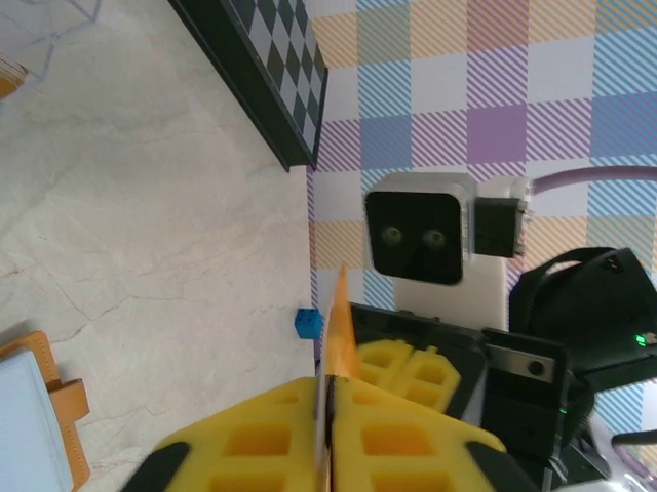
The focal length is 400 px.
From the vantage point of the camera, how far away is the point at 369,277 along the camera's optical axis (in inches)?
28.59

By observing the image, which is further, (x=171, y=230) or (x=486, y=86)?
(x=486, y=86)

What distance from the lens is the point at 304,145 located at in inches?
20.57

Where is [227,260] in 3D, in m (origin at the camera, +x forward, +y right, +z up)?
(0.419, -0.099, -0.014)

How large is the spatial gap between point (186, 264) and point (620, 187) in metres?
0.63

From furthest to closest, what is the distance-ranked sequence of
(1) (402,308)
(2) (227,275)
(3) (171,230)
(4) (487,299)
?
(2) (227,275) > (3) (171,230) > (1) (402,308) > (4) (487,299)

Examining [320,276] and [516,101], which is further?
[320,276]

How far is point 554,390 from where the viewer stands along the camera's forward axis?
0.16 metres

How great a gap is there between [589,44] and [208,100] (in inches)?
22.18

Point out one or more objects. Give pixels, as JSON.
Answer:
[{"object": "orange credit card", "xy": [336, 328]}]

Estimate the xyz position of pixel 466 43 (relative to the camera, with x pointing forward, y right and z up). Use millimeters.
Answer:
(633, 228, 323)

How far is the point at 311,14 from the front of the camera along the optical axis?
0.69 m

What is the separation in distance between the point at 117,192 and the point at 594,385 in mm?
322

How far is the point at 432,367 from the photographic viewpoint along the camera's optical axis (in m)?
0.14

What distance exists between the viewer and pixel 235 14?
13.80 inches

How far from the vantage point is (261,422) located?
0.07 metres

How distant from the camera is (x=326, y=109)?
2.325 feet

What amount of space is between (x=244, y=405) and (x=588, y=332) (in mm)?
201
